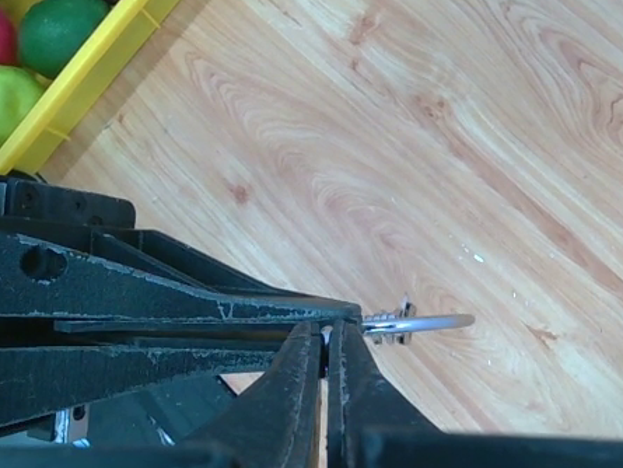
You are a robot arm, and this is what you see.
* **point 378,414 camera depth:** 0.09 m
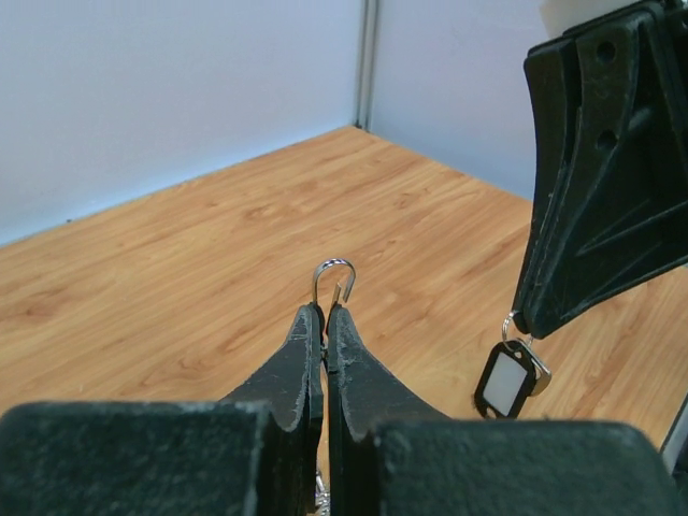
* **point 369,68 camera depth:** 0.96 m
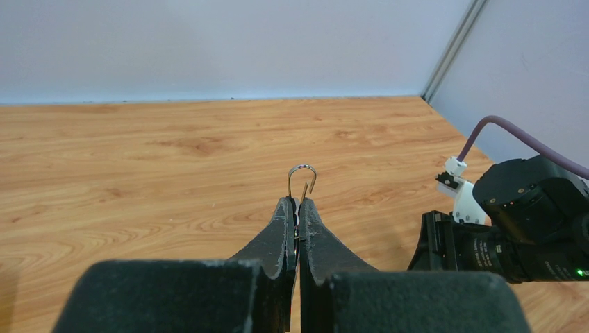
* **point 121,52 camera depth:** 0.56 m
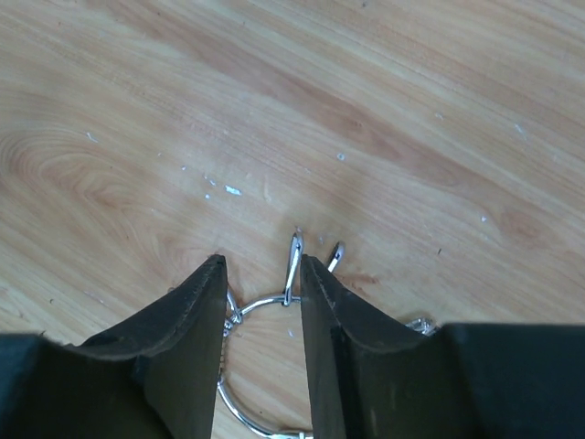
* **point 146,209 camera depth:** 0.20 m
